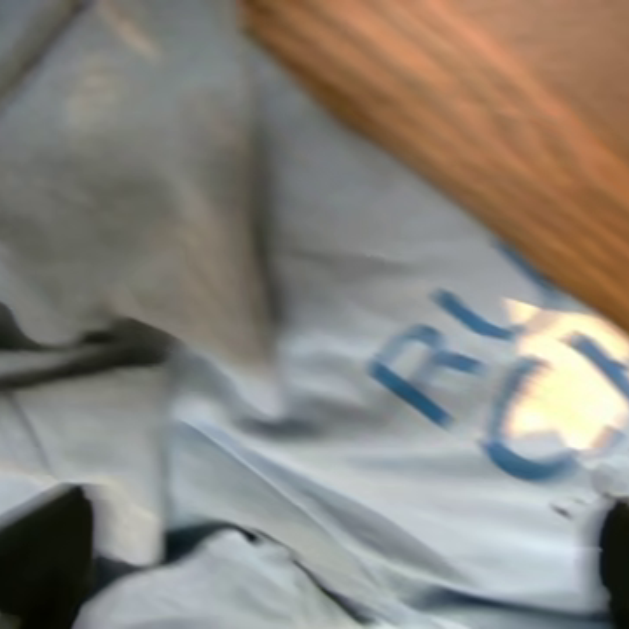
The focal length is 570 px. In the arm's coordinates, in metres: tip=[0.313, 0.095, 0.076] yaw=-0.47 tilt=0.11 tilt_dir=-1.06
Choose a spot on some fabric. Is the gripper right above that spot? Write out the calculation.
Fabric: pixel (191, 317)
Where the gripper would land: (322, 280)
Offset right in the image ~ -0.040 m
Offset up in the image ~ -0.010 m
Image right, in the arm's axes = (cos(yaw), sin(yaw)) = (cos(-0.47), sin(-0.47)) = (0.892, -0.453)
Image up, in the arm's axes = (-sin(yaw), cos(yaw)) = (0.453, 0.892)
Move = offset right * image right + offset up * image up = -0.040 * (0.892, -0.453) + (-0.010) * (0.453, 0.892) = (-0.040, 0.009) m
Goal = tip + move = (0.313, 0.095) + (-0.040, 0.009) = (0.273, 0.104) m
Distance to move = sqrt((-0.040)**2 + 0.009**2) = 0.041 m
Lined up (within 0.02 m)? 0.041 >= 0.02, so no
